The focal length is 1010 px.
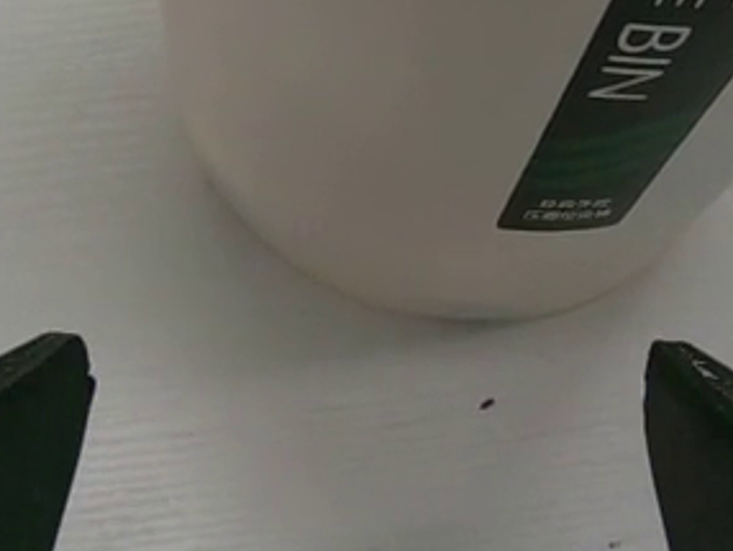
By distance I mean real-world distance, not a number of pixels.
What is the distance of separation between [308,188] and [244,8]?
0.047 metres

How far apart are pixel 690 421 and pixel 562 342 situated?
0.440 feet

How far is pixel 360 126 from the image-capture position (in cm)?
18.5

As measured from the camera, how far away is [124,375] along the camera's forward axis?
24.1 centimetres

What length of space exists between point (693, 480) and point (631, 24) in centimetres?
6.5

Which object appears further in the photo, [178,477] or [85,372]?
[178,477]

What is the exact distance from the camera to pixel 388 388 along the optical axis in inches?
9.76

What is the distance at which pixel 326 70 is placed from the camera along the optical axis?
175 mm

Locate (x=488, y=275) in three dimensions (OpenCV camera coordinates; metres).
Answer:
(0.027, 0.000, 0.225)

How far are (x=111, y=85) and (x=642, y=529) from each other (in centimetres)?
18.1

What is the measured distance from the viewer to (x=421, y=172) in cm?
19.0

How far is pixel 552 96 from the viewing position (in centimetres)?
16.1

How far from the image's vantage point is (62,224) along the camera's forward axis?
25.7 cm

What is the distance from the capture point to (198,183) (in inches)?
10.52

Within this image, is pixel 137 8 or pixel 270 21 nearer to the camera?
pixel 270 21

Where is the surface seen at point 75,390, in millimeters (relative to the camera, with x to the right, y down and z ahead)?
(-43, 17, 152)

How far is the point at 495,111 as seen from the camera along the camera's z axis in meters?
0.168

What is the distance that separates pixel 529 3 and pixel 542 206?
59 millimetres

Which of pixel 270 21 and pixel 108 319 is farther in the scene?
pixel 108 319

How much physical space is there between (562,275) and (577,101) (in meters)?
0.075

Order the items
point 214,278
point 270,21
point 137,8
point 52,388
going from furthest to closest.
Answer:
point 137,8 > point 214,278 > point 270,21 > point 52,388

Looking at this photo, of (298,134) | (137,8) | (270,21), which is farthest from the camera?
(137,8)

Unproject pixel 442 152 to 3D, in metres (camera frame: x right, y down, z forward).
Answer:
(0.014, -0.022, 0.181)
